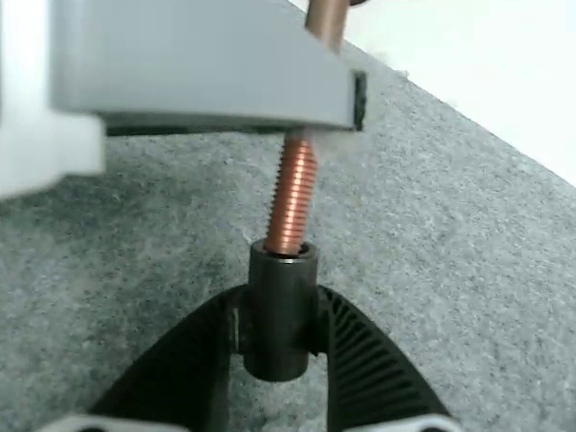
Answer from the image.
From the look of it, the black sleeve at [278, 323] is one hundred twelve millimetres from the camera.
In the real scene, the spot at [239, 380] and the black sleeve at [278, 323] are separated by ninety-seven millimetres, point to point.
The z-distance from the camera to the spot at [51, 123] is forty-eight millimetres.
distance from the spot at [51, 123] to the spot at [421, 241] is roughly two hundred seventy millimetres
